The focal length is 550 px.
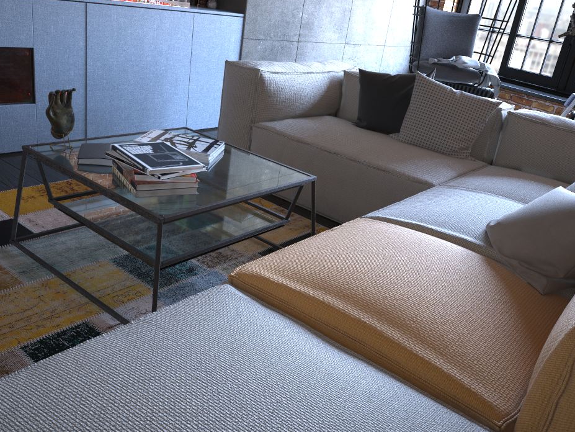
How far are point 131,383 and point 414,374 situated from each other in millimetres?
587

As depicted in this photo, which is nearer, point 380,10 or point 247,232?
point 247,232

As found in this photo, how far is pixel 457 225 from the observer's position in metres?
1.86

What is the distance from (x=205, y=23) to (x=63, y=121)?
6.92 feet

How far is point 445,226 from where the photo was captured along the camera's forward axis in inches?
72.8

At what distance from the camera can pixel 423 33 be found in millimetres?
4376

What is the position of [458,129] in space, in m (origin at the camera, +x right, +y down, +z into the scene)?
(0.89, -0.45, 2.85)

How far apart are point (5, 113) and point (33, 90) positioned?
0.66ft

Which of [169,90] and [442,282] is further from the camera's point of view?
[169,90]

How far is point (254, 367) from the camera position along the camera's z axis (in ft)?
3.42

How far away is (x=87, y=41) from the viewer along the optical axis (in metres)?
3.18

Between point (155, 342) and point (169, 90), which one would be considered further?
point (169, 90)

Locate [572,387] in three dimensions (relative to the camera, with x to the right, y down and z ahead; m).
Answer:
(0.49, 0.29, 0.92)

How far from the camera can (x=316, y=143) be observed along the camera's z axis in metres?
2.82

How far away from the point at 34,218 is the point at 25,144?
93 centimetres

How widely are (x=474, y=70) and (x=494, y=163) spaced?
5.34 ft

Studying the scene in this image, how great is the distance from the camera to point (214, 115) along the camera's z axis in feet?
13.7

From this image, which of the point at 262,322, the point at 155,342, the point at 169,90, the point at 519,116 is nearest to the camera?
the point at 155,342

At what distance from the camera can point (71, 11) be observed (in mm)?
3054

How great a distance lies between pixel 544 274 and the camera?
5.18 ft

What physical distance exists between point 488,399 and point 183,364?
0.61 metres

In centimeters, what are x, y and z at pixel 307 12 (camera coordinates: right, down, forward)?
(17, -168, 459)

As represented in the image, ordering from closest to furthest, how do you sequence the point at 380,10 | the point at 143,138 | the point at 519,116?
the point at 143,138 < the point at 519,116 < the point at 380,10
